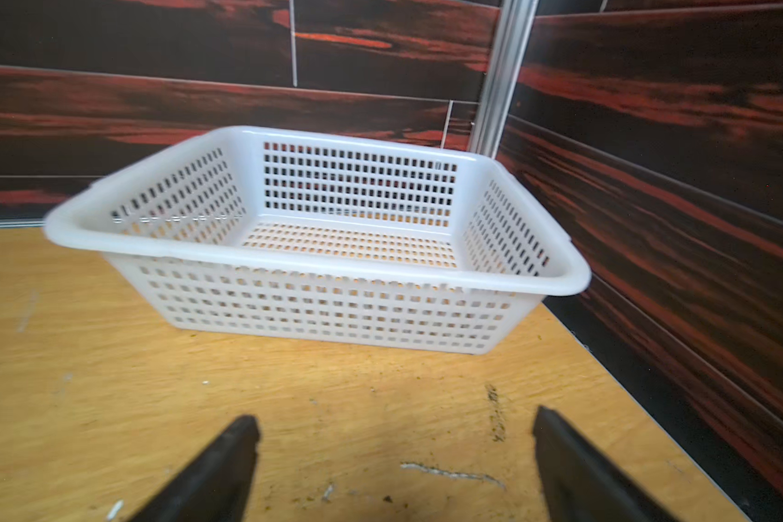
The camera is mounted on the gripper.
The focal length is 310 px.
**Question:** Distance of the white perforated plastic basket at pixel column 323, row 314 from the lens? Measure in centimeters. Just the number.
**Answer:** 23.0

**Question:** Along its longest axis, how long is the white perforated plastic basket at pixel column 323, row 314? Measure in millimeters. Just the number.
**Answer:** 343

